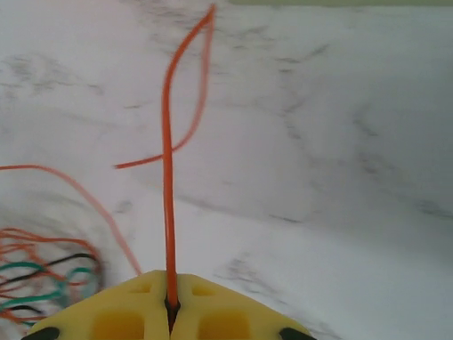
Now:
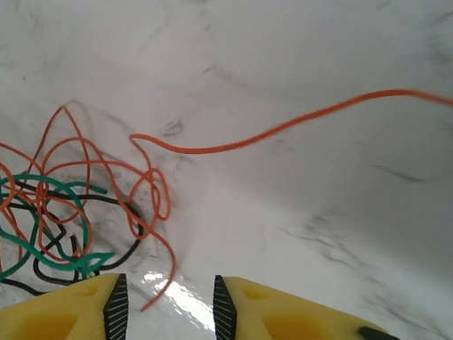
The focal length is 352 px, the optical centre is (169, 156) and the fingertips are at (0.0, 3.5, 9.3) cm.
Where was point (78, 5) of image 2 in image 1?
[40, 115]
